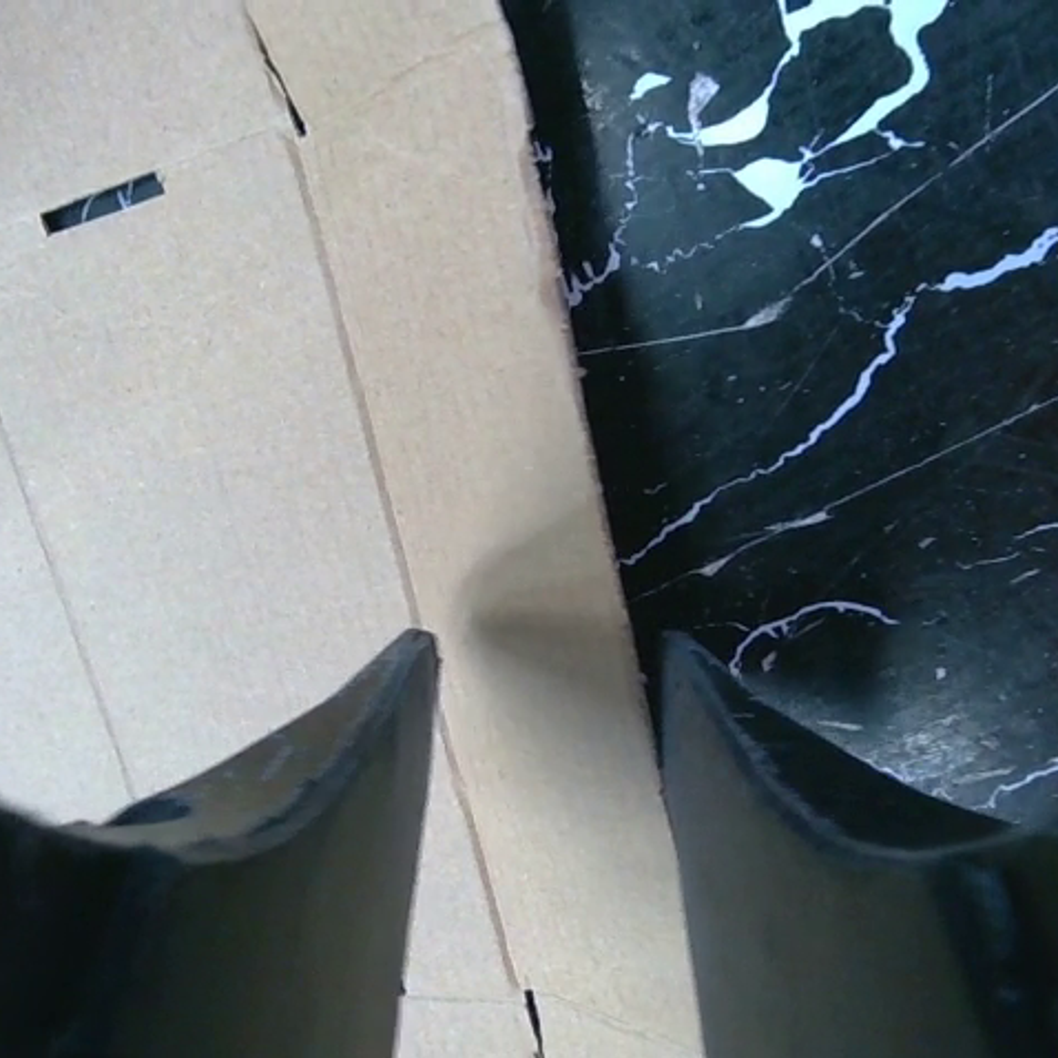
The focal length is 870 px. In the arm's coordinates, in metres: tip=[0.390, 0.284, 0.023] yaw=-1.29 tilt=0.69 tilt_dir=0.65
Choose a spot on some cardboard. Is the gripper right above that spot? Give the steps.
Cardboard: at (209, 437)
Where the gripper would land: (563, 637)
Error right in the picture ≈ -0.071 m
Error up in the picture ≈ 0.035 m
Picture right, in the arm's axes = (cos(yaw), sin(yaw)) = (cos(-1.29), sin(-1.29)) = (0.277, -0.961)
Picture up, in the arm's axes = (-sin(yaw), cos(yaw)) = (0.961, 0.277)
Move = error right * picture right + error up * picture up = -0.071 * (0.277, -0.961) + 0.035 * (0.961, 0.277) = (0.014, 0.078) m
New position = tip + move = (0.390, 0.284) + (0.014, 0.078) = (0.404, 0.362) m
Distance to move = sqrt(0.014^2 + 0.078^2) = 0.079 m
Lined up (within 0.02 m)? 0.079 >= 0.02, so no
